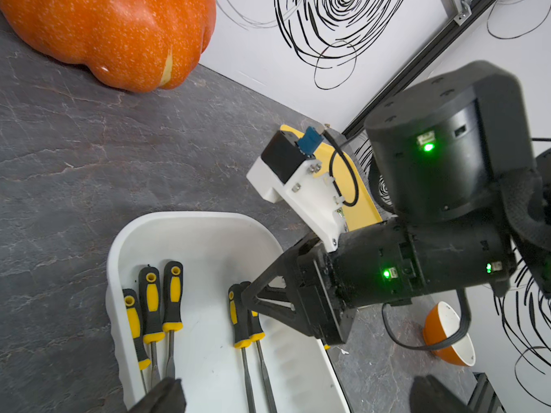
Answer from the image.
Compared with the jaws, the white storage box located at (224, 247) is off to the left.
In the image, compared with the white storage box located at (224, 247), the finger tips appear lower.
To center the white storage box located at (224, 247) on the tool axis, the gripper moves 80 millimeters left and 64 millimeters down.
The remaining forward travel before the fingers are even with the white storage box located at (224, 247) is 204 millimeters.
